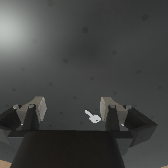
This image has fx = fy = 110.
The key is located 0.146 m from the end effector's fingertips.
